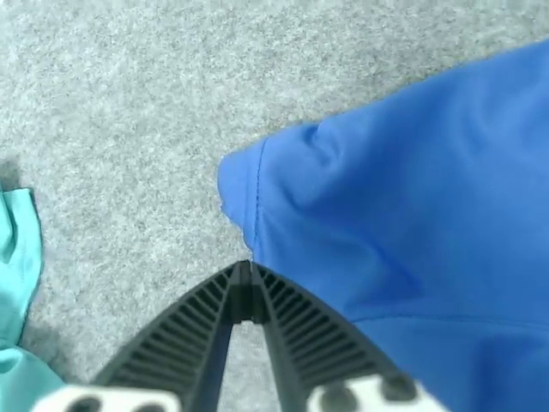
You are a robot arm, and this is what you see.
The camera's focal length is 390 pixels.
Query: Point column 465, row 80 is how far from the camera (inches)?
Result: 7.4 in
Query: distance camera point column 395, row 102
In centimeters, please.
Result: 19.1 cm
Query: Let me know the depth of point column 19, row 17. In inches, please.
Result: 12.4 in
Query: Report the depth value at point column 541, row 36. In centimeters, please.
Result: 20.6 cm
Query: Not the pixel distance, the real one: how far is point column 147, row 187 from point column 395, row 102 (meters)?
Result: 0.156 m
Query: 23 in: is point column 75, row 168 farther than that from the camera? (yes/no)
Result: no
